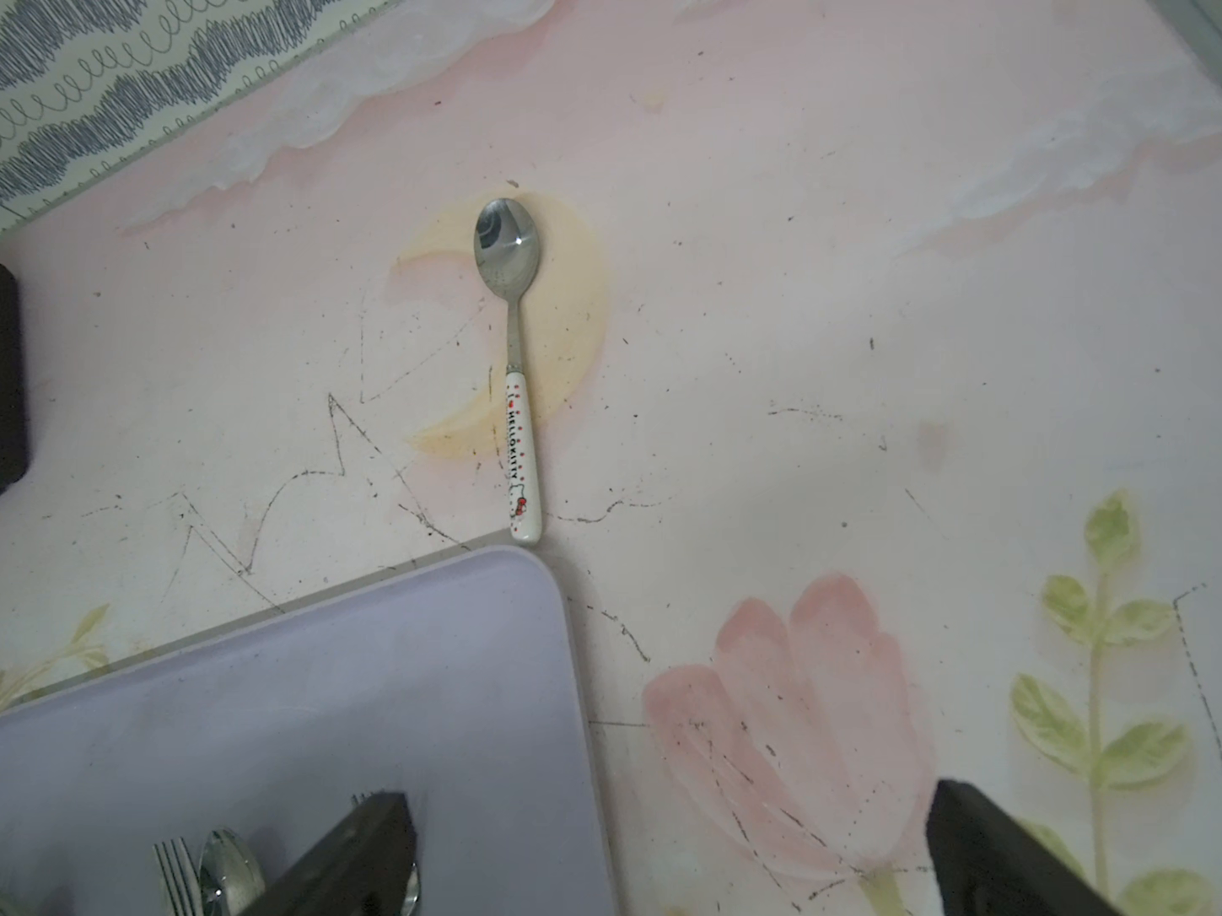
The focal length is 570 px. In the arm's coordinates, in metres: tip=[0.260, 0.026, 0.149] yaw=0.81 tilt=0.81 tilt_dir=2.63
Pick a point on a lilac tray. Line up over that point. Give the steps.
Lilac tray: at (410, 687)
Spot straight below the gripper: (755, 749)
Offset right in the picture ≈ -0.158 m
Offset up in the picture ≈ 0.021 m
Picture right, in the arm's axes = (cos(yaw), sin(yaw)) = (cos(0.81), sin(0.81)) = (0.689, 0.724)
Picture up, in the arm's axes = (-sin(yaw), cos(yaw)) = (-0.724, 0.689)
Move = offset right * picture right + offset up * picture up = -0.158 * (0.689, 0.724) + 0.021 * (-0.724, 0.689) = (-0.124, -0.100) m
Target = tip + move = (0.260, 0.026) + (-0.124, -0.100) = (0.136, -0.074) m
Length of the move = sqrt((-0.124)^2 + (-0.100)^2) = 0.159 m
Lined up already (within 0.02 m)? 0.159 >= 0.02, so no
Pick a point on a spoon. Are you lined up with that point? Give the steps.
Spoon: at (229, 870)
Spot straight below the gripper: (755, 749)
Offset right in the picture ≈ -0.229 m
Offset up in the picture ≈ -0.051 m
Picture right, in the arm's axes = (cos(yaw), sin(yaw)) = (cos(0.81), sin(0.81)) = (0.689, 0.724)
Picture up, in the arm's axes = (-sin(yaw), cos(yaw)) = (-0.724, 0.689)
Move = offset right * picture right + offset up * picture up = -0.229 * (0.689, 0.724) + (-0.051) * (-0.724, 0.689) = (-0.121, -0.201) m
Target = tip + move = (0.260, 0.026) + (-0.121, -0.201) = (0.139, -0.175) m
Length of the move = sqrt((-0.121)^2 + (-0.201)^2) = 0.235 m
Lined up (within 0.02 m)? 0.235 >= 0.02, so no
